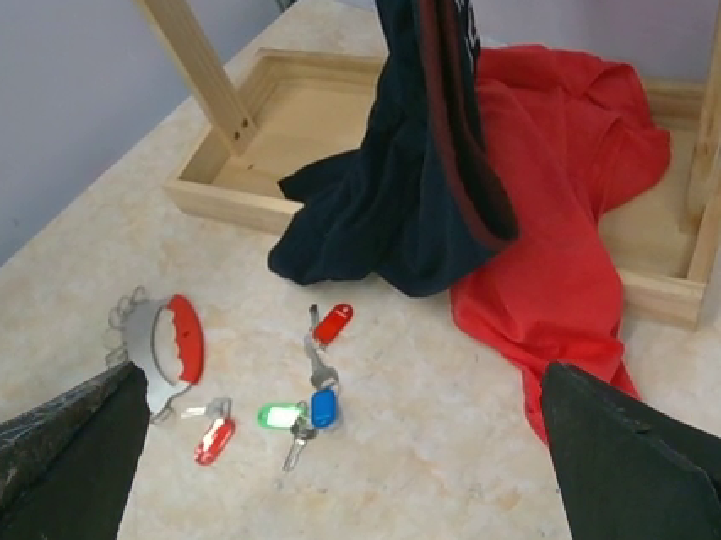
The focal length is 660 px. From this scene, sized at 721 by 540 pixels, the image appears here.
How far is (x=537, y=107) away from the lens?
2.040 ft

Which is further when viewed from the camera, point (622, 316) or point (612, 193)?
point (612, 193)

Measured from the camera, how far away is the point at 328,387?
609 millimetres

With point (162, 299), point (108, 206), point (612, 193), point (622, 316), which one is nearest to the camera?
point (622, 316)

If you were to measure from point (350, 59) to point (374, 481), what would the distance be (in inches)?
20.00

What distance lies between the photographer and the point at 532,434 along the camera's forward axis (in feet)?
1.75

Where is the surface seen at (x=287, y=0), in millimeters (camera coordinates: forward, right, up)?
(1027, -112, 415)

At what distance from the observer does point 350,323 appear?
2.112 feet

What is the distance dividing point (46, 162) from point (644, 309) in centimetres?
76.2

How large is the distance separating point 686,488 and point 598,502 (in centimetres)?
3.3

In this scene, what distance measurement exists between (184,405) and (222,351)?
64 mm

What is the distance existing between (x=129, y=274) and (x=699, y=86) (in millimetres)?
632

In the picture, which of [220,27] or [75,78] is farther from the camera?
[220,27]

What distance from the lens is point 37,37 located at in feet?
2.67

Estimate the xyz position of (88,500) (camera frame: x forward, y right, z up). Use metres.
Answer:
(0.113, -0.047, -0.040)

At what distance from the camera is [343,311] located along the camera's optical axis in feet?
2.13

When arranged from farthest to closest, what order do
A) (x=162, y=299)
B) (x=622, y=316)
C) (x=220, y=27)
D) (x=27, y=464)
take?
(x=220, y=27) > (x=162, y=299) > (x=622, y=316) > (x=27, y=464)

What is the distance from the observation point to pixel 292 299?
26.76 inches

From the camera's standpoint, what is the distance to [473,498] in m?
0.52

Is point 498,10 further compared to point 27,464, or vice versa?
point 498,10

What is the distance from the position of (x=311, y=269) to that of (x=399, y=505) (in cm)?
23.0

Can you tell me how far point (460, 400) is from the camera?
0.57m

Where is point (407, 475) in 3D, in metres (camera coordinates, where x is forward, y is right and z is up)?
(0.543, 0.039, -0.170)
